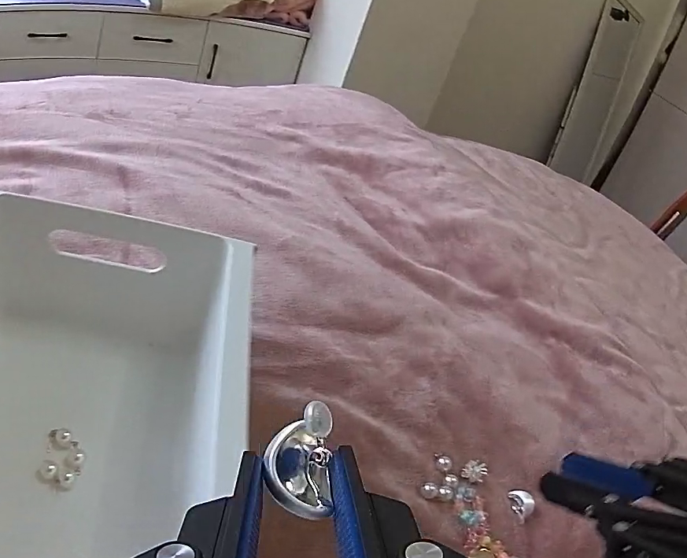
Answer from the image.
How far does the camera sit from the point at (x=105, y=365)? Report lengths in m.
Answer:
0.298 m
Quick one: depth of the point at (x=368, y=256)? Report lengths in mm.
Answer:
519 mm
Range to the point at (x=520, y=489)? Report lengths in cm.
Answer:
35.0 cm
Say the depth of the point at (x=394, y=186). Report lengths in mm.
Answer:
628 mm
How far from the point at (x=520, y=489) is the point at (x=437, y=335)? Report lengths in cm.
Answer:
16.1 cm
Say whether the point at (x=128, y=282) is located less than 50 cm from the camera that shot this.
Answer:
Yes
